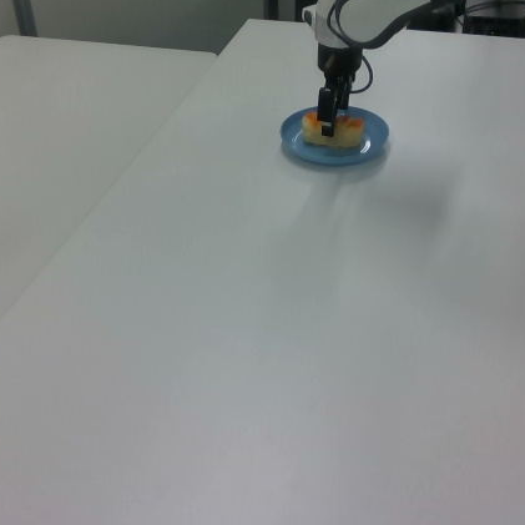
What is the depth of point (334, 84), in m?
1.296
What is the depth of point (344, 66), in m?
1.270
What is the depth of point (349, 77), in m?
1.327
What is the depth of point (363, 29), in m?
1.090
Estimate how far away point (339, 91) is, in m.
1.313
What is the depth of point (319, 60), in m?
1.291
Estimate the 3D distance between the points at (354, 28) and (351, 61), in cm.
17.4
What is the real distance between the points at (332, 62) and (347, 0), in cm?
18.8
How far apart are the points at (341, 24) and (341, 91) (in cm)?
21.1
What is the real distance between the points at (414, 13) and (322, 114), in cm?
29.0
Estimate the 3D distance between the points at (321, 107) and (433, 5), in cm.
30.1
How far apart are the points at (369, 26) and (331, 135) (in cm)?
29.3
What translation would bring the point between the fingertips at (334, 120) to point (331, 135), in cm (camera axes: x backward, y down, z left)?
3.7, 3.2, 1.3
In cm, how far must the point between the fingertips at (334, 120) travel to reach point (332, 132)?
5.1
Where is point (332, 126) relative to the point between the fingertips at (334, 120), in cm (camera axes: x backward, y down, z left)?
4.9, 1.8, 1.3
